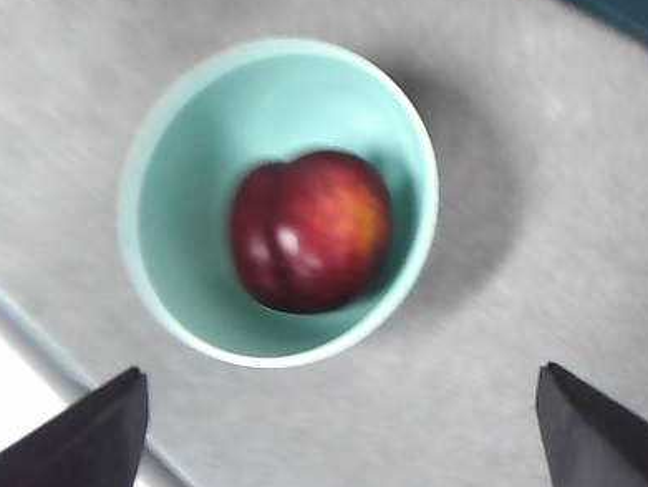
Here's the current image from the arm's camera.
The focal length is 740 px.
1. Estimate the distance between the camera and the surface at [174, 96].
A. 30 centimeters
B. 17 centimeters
A
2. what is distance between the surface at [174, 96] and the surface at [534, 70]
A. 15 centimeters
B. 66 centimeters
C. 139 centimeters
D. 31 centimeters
A
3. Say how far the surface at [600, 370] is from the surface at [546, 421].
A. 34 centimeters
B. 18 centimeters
B
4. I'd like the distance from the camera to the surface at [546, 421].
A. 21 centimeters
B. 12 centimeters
B
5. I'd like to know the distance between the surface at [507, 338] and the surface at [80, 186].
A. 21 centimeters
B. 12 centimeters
A
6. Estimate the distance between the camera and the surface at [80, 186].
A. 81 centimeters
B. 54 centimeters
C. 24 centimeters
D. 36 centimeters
D
